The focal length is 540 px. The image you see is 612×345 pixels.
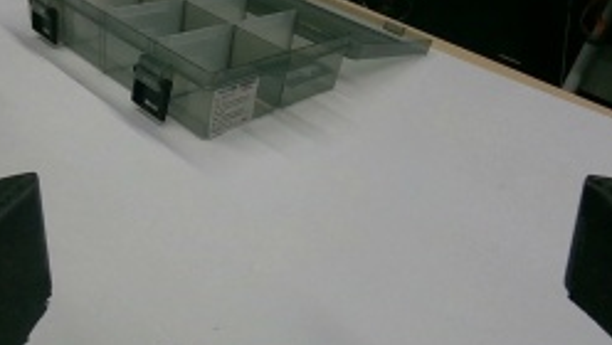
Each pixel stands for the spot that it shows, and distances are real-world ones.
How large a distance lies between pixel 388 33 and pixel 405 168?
219 millimetres

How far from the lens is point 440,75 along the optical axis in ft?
1.412

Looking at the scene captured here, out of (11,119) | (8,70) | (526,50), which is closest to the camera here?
(11,119)

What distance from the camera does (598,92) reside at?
150.4 cm

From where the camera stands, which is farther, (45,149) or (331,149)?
(331,149)

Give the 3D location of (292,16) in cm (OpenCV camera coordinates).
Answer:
(-1.0, -10.8, 36.8)

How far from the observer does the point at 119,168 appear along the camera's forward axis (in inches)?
9.93

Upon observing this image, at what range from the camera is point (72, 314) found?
0.182 metres

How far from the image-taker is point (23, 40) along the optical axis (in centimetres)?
34.2

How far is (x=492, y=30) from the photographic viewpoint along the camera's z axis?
63.86 inches

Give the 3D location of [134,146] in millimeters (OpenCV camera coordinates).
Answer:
(-88, -13, 270)

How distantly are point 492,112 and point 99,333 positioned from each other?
0.311 m

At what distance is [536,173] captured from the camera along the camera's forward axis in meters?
0.331

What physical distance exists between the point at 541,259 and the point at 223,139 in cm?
16.9

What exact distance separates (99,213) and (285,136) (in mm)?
118

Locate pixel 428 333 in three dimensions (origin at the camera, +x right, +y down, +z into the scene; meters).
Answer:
(0.046, 0.061, 0.210)

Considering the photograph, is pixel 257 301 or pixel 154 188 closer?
pixel 257 301

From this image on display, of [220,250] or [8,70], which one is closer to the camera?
[220,250]

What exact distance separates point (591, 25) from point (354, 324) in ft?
4.896

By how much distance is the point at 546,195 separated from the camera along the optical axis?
312mm

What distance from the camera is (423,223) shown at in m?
0.267

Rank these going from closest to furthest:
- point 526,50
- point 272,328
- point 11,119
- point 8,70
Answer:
point 272,328 → point 11,119 → point 8,70 → point 526,50

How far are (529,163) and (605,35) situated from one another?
1291 mm
